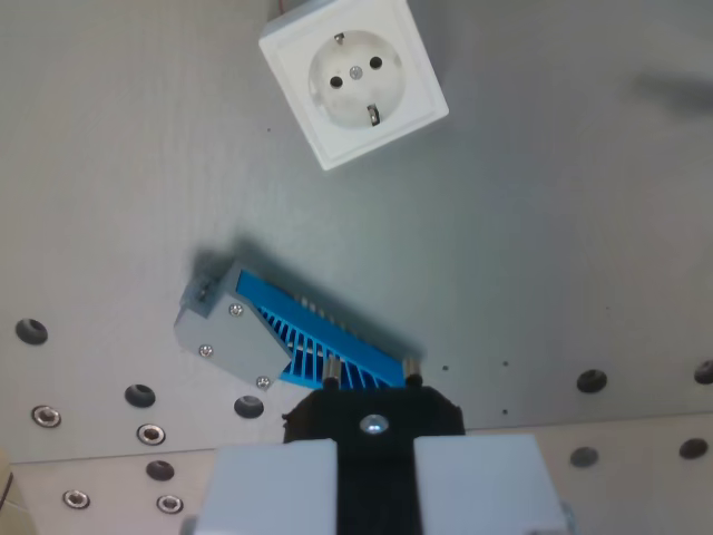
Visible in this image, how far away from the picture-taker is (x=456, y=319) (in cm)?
39.4

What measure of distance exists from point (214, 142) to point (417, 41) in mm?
120

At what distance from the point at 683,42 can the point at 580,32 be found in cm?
5.1

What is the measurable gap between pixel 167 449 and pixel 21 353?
10.6cm

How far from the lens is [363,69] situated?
294 mm

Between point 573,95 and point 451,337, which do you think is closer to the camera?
point 573,95

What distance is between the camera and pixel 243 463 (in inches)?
4.06

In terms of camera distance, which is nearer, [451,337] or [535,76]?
[535,76]

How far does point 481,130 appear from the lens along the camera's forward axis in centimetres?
34.2

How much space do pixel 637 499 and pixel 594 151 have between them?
0.835 feet

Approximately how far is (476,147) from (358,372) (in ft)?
0.458

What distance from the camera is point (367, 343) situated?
0.394m

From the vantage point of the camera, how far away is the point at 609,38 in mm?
324

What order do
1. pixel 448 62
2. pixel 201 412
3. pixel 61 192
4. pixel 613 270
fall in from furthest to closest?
pixel 201 412 > pixel 613 270 > pixel 61 192 > pixel 448 62

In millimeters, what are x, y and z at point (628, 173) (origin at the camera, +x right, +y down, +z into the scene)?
(141, -57, 355)

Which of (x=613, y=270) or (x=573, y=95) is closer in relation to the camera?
(x=573, y=95)

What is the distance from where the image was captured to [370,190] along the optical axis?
355mm

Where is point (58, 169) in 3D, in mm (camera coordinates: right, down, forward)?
(-153, -57, 348)

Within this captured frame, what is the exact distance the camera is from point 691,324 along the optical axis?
39.9 centimetres

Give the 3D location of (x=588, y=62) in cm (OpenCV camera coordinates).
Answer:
(11.1, -10.6, 32.9)

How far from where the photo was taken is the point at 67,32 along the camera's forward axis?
317 millimetres

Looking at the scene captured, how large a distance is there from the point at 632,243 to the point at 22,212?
32.7 cm

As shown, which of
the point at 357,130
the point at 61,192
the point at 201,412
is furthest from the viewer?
the point at 201,412
